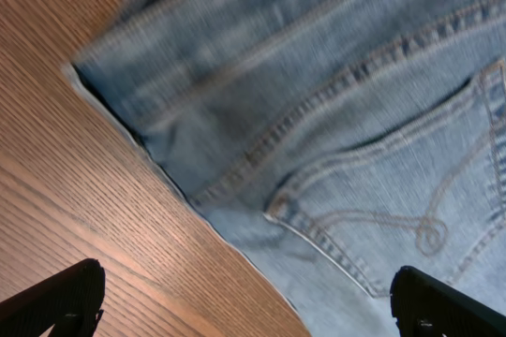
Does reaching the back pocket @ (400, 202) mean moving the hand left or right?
That's right.

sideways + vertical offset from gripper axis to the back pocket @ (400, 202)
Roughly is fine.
Move the gripper 11 cm right and 4 cm down.

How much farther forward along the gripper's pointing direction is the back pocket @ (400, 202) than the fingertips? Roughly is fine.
Roughly 11 cm ahead of the tips.

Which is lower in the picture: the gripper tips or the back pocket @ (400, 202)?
In the picture, the gripper tips appear lower than the back pocket @ (400, 202).

